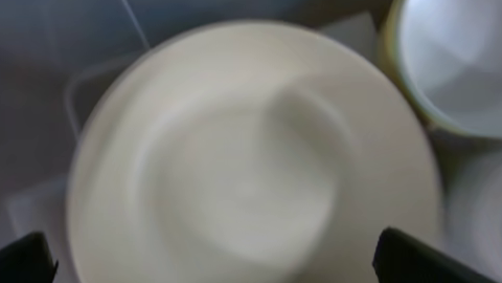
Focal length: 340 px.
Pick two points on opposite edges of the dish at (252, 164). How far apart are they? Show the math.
Physical size ~ 20.2 cm
Opposite edges: (72, 169), (434, 167)
Size in pixels = sqrt((434 - 72)**2 + (169 - 167)**2) = 362 px
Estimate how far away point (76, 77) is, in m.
0.26
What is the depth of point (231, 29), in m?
0.19
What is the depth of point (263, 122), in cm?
23.4
